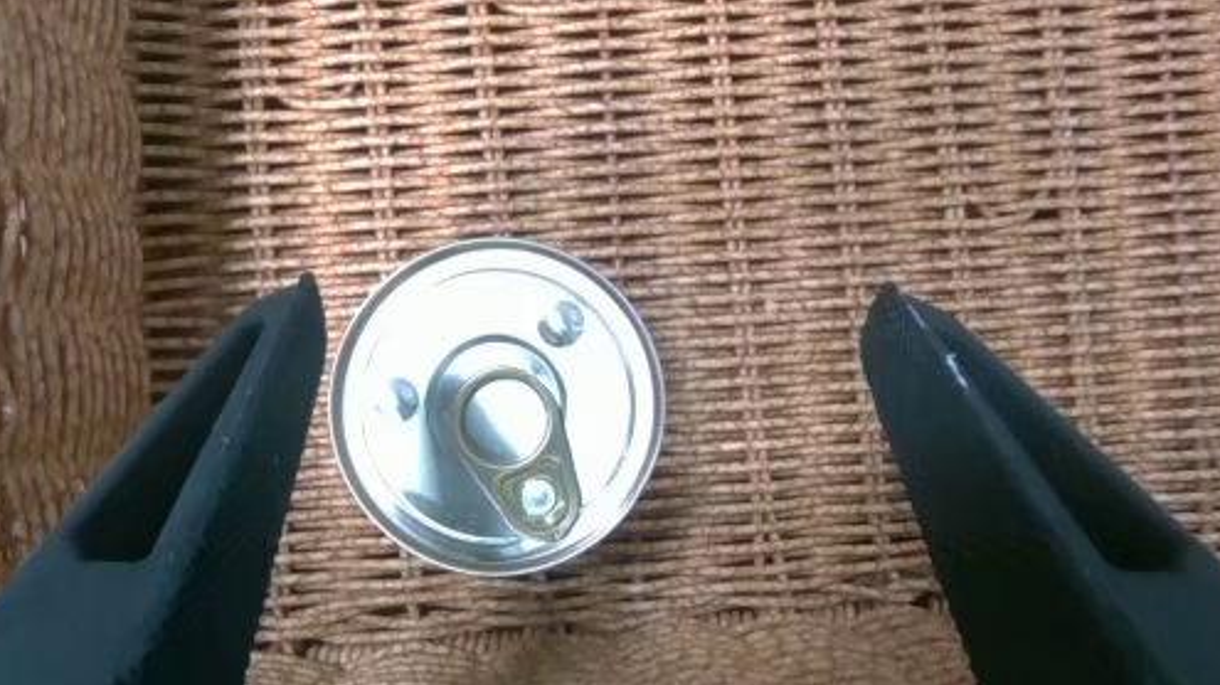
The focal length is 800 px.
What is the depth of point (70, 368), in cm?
16.1
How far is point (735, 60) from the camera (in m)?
0.203
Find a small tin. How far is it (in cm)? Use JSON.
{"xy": [496, 380], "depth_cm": 15.4}
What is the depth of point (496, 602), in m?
0.195
